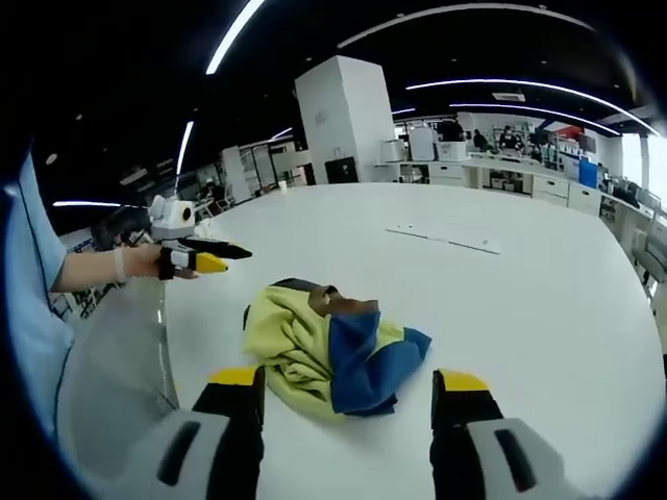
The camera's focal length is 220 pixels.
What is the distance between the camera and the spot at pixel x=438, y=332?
Depth: 0.252 m.
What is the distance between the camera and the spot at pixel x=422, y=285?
Depth: 0.339 m.
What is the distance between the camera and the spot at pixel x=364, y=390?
Depth: 0.152 m.
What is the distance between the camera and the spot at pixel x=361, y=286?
Depth: 0.371 m.
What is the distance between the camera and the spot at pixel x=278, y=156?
Depth: 5.259 m.
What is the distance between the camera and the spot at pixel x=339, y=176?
Depth: 2.757 m.
